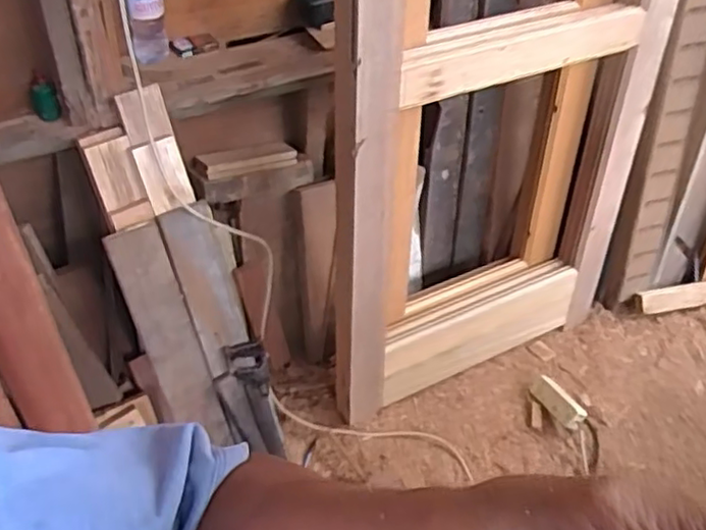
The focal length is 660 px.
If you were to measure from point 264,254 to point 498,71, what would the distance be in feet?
2.366

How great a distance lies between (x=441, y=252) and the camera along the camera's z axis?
1915 mm

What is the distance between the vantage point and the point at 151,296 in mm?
1366

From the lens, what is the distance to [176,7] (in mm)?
1338

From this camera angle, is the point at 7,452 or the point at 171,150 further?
the point at 171,150

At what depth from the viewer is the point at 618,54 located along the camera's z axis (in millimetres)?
1483

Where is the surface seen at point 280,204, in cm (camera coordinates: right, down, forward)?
(-18.7, -15.6, 167.8)

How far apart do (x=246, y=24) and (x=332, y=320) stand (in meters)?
0.784

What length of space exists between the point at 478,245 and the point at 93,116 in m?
1.106

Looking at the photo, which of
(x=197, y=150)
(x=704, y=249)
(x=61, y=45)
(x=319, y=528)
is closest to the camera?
(x=319, y=528)

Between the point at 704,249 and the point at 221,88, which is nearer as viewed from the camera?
the point at 221,88

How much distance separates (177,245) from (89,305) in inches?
11.78

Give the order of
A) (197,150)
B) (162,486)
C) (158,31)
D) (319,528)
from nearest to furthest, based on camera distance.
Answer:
(319,528) < (162,486) < (158,31) < (197,150)

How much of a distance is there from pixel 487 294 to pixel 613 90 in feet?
1.859

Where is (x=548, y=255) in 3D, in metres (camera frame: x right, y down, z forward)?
(0.524, -0.027, 1.822)

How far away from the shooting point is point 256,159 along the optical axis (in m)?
1.633

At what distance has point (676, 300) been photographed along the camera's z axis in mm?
1976

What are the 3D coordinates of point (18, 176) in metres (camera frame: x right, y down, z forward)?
(-0.687, -0.181, 1.306)

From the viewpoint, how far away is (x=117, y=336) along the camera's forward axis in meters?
1.500

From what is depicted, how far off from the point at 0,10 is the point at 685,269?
189.3cm

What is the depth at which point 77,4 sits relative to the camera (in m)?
1.152

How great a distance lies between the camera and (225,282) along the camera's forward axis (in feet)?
4.552

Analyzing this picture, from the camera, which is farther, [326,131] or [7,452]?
[326,131]
